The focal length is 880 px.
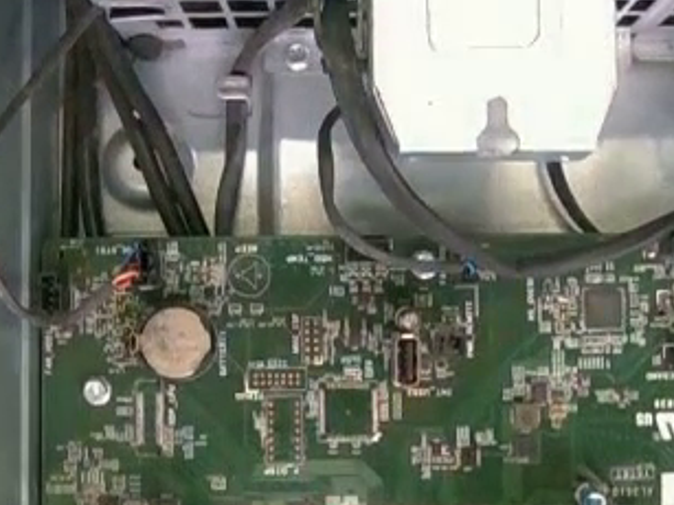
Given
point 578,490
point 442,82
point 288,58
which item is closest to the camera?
point 442,82

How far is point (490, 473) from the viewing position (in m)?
0.247

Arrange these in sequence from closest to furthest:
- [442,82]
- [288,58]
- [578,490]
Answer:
[442,82], [578,490], [288,58]

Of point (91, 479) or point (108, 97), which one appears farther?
point (108, 97)

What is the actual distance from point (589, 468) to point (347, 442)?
70 mm

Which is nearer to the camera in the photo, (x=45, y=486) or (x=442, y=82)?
(x=442, y=82)

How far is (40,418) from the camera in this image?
0.821 ft

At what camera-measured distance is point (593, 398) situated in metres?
0.248

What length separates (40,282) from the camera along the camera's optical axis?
24.7cm

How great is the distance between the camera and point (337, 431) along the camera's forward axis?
248mm

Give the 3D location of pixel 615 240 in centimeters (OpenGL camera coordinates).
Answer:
(7.8, 0.3, -24.2)

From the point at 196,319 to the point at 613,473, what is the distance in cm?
12.7

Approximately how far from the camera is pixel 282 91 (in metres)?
0.269

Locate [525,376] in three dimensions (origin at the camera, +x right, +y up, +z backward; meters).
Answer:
(0.054, -0.036, -0.248)

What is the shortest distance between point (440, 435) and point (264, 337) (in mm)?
58

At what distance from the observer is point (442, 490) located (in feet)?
0.809

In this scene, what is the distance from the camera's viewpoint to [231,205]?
0.871 ft

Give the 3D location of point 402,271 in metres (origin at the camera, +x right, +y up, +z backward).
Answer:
(0.019, -0.005, -0.251)

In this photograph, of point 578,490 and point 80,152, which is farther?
point 80,152

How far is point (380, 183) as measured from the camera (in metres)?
0.192

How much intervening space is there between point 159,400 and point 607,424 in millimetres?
129

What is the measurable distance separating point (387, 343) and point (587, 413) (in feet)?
0.199

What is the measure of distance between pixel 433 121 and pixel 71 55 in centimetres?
14.4
